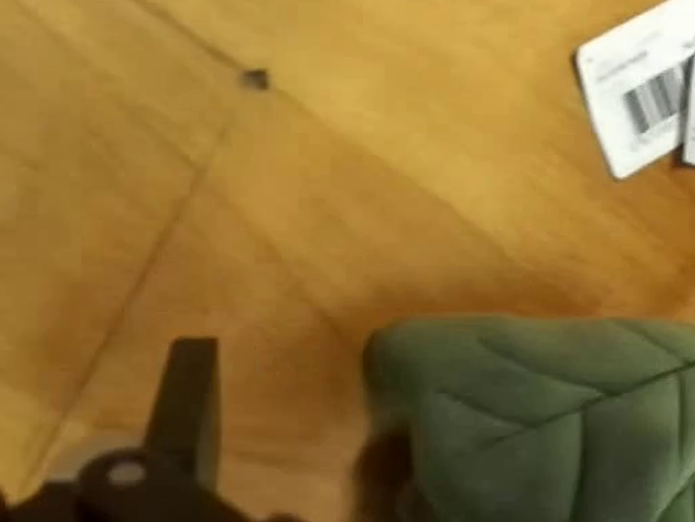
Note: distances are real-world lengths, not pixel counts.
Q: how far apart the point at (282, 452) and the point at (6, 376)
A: 5.8 centimetres.
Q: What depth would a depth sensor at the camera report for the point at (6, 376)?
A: 17.9 centimetres.
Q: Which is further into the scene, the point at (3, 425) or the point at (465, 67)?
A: The point at (465, 67).
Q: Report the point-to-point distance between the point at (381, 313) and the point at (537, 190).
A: 4.6 centimetres.
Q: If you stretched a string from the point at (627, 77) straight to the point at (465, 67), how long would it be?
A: 4.3 centimetres.
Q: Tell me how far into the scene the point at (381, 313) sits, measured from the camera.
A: 21.1 centimetres.
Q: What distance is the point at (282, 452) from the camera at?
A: 20.4 centimetres.
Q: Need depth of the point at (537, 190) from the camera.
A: 22.4 centimetres.
